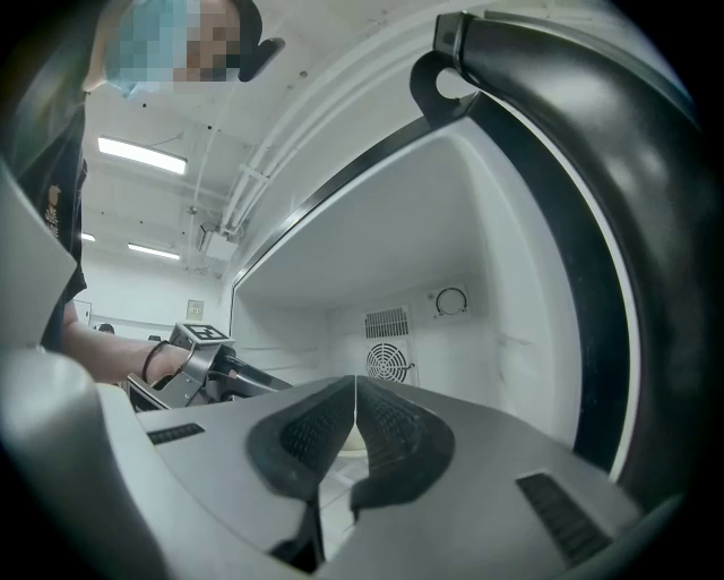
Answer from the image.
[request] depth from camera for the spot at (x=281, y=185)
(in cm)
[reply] Around 220.1 centimeters.
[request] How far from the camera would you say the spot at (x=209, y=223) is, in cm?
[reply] Around 236.6 centimeters.
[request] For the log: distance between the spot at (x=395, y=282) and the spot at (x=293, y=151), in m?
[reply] Around 1.749 meters.
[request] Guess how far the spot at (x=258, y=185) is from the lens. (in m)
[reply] Around 1.579 meters.
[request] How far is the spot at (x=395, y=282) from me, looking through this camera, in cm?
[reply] Around 26.7 centimeters.
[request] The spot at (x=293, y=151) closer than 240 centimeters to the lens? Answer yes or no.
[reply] Yes.
